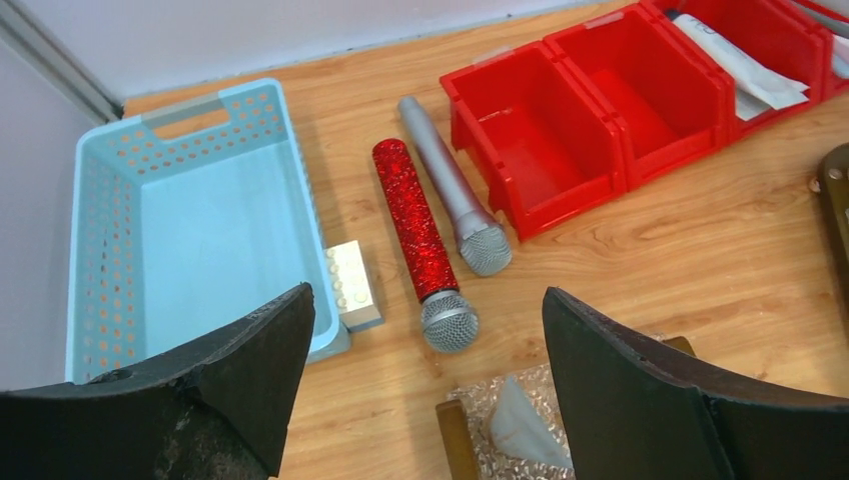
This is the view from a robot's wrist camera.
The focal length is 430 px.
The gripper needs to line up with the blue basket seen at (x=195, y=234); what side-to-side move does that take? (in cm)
Left 25.6 centimetres.
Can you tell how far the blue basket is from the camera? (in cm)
46.7 centimetres.
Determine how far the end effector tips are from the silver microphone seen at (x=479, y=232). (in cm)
25.1 centimetres.
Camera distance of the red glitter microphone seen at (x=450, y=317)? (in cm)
35.9 centimetres.
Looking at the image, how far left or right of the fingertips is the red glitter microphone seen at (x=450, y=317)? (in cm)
Right 1.6 centimetres.
